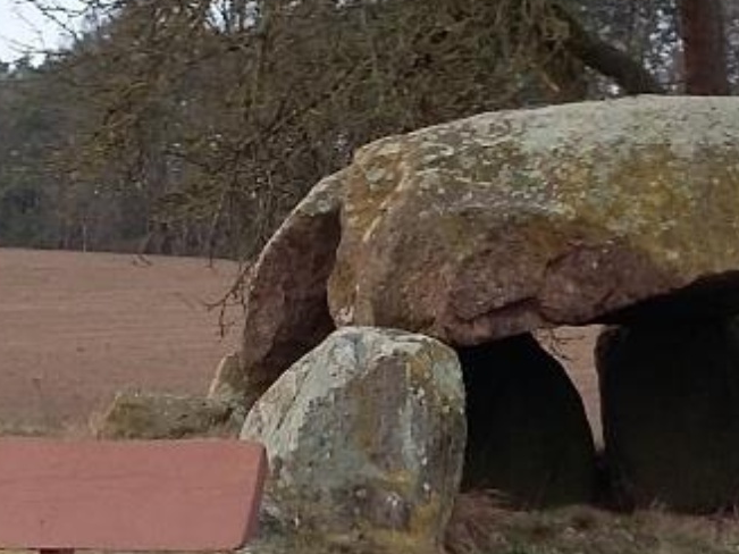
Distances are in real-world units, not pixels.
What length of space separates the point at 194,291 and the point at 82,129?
77.1ft

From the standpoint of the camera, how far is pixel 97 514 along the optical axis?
551 centimetres

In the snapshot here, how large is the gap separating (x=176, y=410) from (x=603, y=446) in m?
2.67

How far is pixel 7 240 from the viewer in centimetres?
5662

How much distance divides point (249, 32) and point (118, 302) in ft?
75.1

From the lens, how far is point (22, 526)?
18.3 ft

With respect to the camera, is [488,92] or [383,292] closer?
[383,292]

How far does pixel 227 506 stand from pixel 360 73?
811 centimetres

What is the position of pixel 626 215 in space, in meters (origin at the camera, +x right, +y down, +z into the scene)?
(1.21, -0.29, 10.00)

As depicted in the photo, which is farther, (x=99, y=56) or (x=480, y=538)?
(x=99, y=56)

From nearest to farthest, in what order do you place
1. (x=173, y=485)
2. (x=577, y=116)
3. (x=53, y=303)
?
(x=173, y=485) < (x=577, y=116) < (x=53, y=303)

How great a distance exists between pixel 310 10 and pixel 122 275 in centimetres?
2781

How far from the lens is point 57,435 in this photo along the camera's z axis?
11.0 meters

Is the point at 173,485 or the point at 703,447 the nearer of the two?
the point at 173,485

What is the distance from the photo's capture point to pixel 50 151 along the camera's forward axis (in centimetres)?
1465

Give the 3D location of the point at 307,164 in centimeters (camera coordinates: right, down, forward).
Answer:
(-41, -74, 1377)

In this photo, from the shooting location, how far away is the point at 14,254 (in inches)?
1790

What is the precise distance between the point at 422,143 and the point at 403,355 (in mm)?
1732

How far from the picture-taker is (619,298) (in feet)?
32.8

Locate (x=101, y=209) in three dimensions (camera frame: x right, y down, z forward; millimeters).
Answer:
(-2517, -635, 19640)

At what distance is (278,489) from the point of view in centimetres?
879

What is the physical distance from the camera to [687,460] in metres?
11.8

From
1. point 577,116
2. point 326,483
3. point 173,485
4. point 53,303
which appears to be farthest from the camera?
point 53,303
